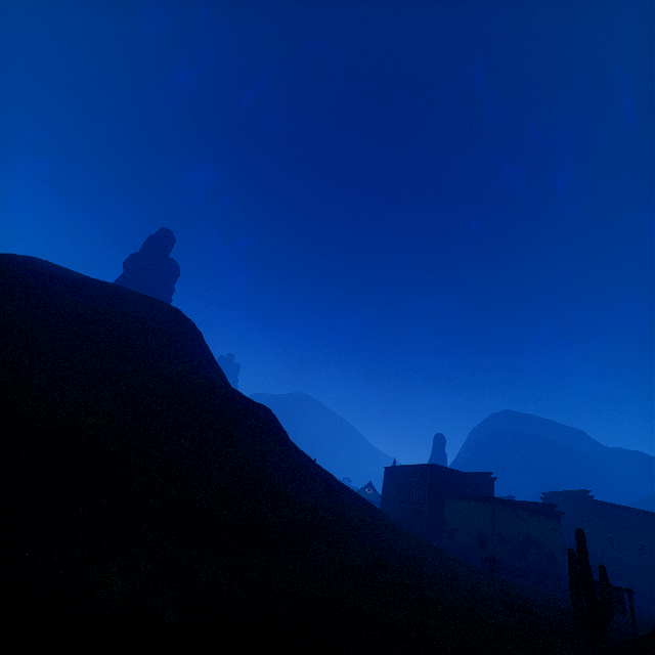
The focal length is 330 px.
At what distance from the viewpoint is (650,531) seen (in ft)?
155

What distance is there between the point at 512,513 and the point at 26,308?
53504mm

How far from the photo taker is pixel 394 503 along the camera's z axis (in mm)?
57875

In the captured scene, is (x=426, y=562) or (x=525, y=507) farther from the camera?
(x=525, y=507)

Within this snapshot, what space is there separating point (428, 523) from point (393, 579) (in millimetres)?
36227

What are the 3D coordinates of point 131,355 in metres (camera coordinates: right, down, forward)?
(-16.20, 2.33, 27.06)

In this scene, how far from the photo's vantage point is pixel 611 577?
44906 mm

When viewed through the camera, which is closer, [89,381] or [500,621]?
[500,621]

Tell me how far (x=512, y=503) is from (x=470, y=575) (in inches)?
747

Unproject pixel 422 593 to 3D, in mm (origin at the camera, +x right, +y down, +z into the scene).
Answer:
(4499, 12620, 15562)

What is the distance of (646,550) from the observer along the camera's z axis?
46.1m

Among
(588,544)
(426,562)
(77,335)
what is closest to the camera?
(77,335)

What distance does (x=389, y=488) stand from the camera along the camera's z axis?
6125 cm

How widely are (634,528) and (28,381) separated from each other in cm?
7204

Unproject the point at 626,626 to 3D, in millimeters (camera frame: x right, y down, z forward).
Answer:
(19195, 19195, 21000)

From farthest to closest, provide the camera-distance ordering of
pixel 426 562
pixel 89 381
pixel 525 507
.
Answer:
pixel 525 507
pixel 426 562
pixel 89 381

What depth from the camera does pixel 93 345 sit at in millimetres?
25172

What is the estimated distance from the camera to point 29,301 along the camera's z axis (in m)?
26.1

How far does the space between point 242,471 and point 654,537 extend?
62.1m

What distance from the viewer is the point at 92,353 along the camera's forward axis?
24.2 m

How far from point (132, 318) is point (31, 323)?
12.5m

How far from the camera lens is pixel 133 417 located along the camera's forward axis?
19.2 meters

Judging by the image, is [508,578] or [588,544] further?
[588,544]
